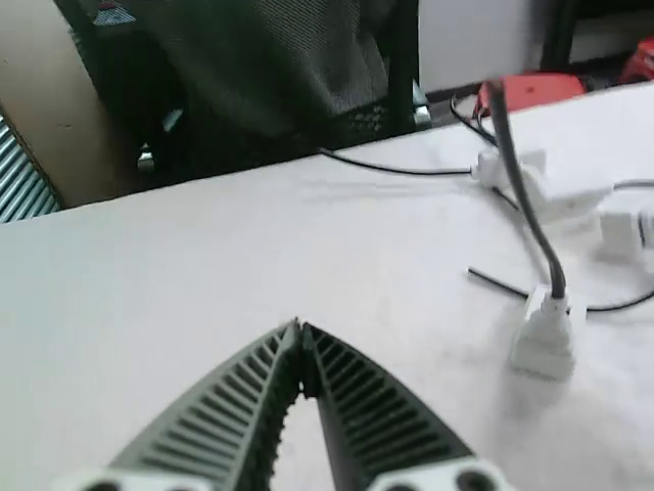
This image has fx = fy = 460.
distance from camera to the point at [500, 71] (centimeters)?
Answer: about 221.7 centimeters
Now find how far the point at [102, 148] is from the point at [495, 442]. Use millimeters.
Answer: about 1281 millimeters
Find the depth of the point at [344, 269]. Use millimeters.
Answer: about 319 millimeters
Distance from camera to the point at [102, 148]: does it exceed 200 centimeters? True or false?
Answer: false
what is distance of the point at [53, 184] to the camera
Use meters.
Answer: about 1.037 meters
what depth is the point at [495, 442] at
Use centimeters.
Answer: about 20.6 centimeters
